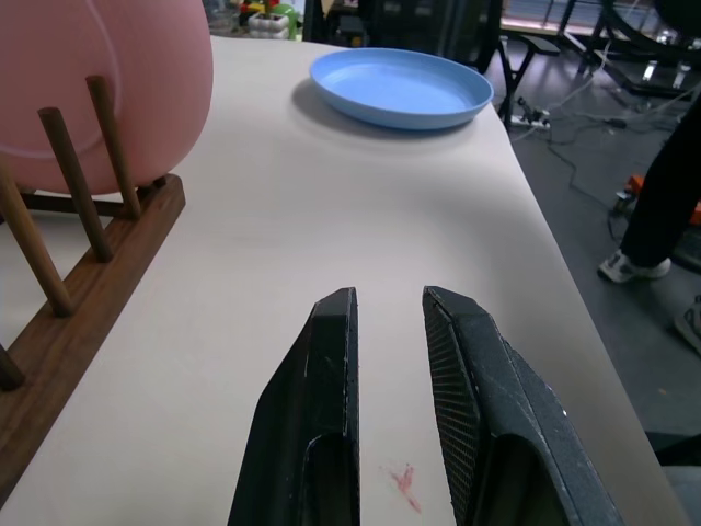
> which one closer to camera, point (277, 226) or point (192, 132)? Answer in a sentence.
Of point (277, 226) and point (192, 132), the lower depth value goes to point (192, 132).
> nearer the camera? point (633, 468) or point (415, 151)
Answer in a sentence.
The nearer to the camera, of point (633, 468) and point (415, 151), is point (633, 468).
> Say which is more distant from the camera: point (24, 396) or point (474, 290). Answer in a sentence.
Between point (24, 396) and point (474, 290), the one lying at greater depth is point (474, 290).
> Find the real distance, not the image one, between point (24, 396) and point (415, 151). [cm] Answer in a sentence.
The direct distance between point (24, 396) and point (415, 151) works out to 32.3 centimetres.
